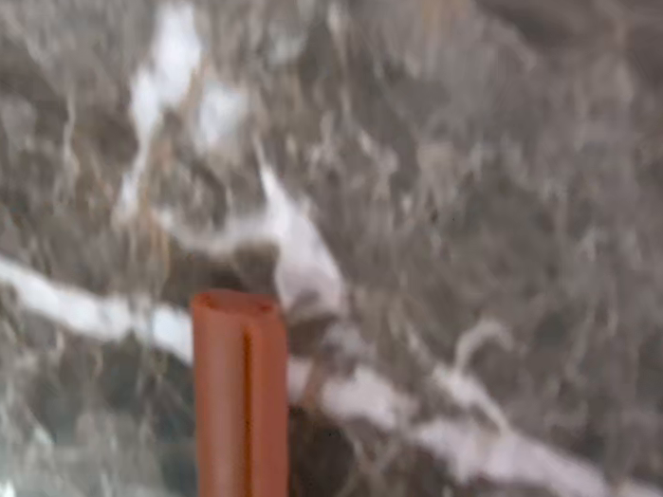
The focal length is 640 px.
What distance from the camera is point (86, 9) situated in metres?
0.09

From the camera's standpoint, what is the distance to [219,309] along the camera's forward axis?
79 mm

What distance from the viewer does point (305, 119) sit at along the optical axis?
91mm

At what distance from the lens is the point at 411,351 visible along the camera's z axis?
0.09m

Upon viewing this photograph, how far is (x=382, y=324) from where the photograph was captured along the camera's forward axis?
0.295 feet

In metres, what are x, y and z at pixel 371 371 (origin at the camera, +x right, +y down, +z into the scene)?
(0.005, 0.016, 0.090)

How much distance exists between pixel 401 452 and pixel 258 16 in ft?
0.19

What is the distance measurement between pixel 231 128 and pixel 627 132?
2.02 inches

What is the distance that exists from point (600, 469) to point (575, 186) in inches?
1.41

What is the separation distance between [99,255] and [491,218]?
5.4cm

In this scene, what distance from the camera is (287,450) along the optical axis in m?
0.08

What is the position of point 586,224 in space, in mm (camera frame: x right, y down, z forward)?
(33, -2, 92)

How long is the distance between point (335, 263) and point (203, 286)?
19mm

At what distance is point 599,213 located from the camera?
0.09 metres

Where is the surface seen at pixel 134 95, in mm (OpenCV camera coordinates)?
(-28, -19, 90)

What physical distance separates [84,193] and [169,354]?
0.080 feet

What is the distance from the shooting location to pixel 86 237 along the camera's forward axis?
0.291 feet

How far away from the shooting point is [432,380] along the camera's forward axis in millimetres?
90
